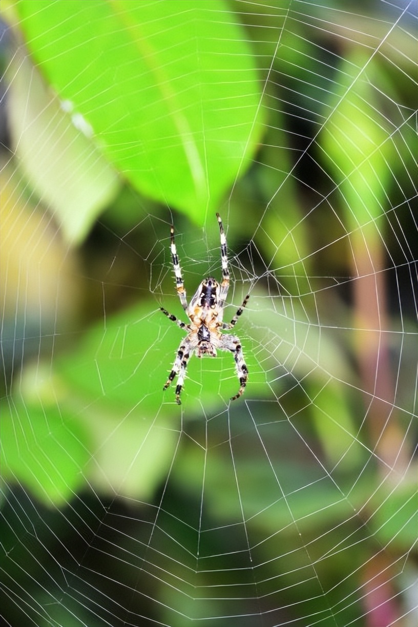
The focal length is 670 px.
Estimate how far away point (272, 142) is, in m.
0.079
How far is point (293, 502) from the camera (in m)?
0.084
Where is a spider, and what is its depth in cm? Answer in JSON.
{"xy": [205, 320], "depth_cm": 11.9}
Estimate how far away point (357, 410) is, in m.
0.086
